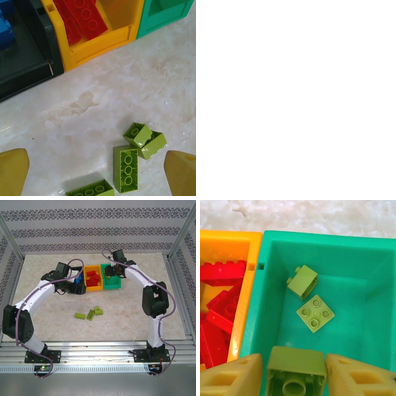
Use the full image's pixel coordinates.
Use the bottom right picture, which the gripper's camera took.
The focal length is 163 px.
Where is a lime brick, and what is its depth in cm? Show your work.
Position in the image: (296, 362)
Edge pixels: (267, 371), (326, 373)
Apparent size = √((326 - 267)² + (373 - 371)²) = 59 px
Actual size ≈ 2.9 cm
Depth = focal length × actual size / apparent size = 163 × 2.9 / 59 = 8.0 cm
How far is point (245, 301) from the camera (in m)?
0.140
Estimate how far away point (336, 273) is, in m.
0.190
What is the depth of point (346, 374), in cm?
6.6
